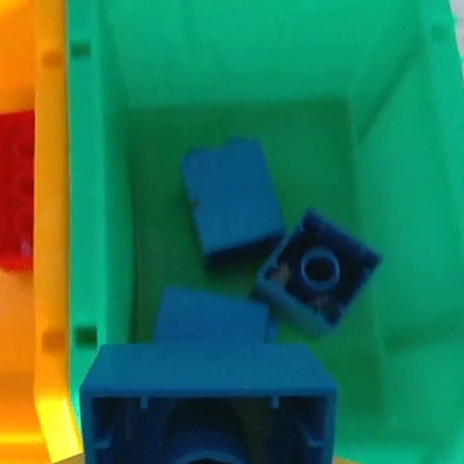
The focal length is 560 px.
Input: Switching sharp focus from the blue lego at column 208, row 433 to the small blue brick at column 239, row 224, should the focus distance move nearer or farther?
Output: farther
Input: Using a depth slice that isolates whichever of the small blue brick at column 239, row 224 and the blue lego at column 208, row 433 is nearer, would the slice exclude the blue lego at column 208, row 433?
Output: no
